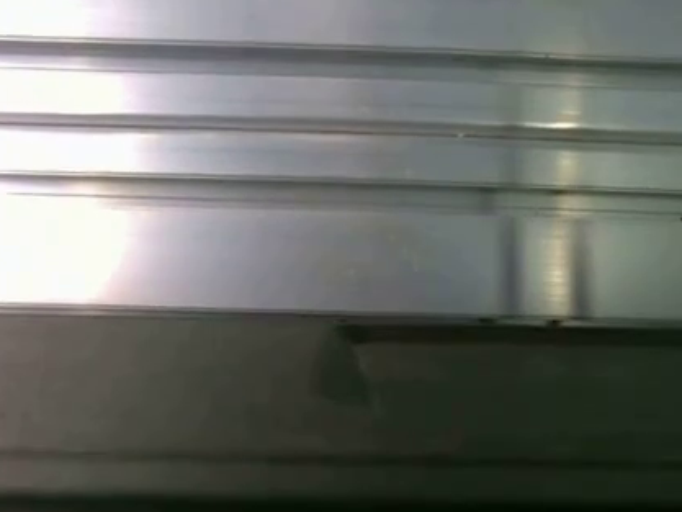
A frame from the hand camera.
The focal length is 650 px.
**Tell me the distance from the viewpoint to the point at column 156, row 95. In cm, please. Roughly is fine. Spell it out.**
twenty centimetres

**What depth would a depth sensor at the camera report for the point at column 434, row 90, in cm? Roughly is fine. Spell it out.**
twenty-one centimetres

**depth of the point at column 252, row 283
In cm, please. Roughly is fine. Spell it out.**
twenty-one centimetres

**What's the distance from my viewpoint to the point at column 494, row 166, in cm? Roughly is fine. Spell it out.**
twenty-one centimetres

